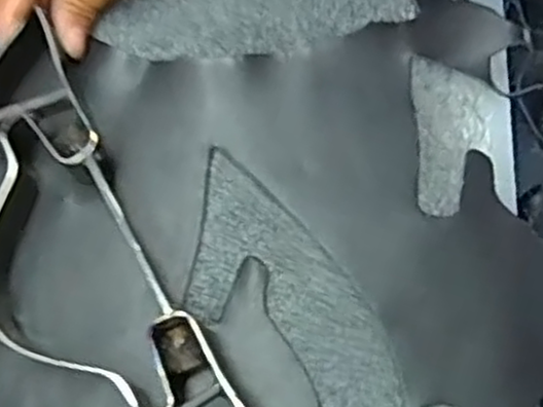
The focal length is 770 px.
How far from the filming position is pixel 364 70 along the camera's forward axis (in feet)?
1.334

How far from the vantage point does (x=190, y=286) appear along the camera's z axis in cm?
38.5

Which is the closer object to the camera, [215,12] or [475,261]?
[475,261]

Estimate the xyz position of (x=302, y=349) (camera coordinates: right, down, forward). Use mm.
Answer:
(16, 69, 372)

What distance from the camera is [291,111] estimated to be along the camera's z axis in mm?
403

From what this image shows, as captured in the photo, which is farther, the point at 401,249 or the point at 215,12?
the point at 215,12

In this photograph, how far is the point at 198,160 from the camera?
15.88 inches

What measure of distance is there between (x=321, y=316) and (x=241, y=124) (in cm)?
10.8

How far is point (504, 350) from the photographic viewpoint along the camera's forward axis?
35.8 cm

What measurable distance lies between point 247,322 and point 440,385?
96 millimetres

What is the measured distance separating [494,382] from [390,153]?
12.0 centimetres

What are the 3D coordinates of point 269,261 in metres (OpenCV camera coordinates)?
(0.000, 0.028, 0.386)

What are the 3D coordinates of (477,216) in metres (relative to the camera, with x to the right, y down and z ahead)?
(0.103, 0.006, 0.378)

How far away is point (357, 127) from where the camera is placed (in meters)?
0.395

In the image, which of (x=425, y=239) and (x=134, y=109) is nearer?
(x=425, y=239)

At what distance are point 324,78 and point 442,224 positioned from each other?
10.0cm

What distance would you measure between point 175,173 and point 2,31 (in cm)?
11.4

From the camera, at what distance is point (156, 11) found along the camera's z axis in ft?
1.420

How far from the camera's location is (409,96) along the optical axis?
0.398 metres

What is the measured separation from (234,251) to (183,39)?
0.409 feet

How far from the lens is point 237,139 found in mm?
403
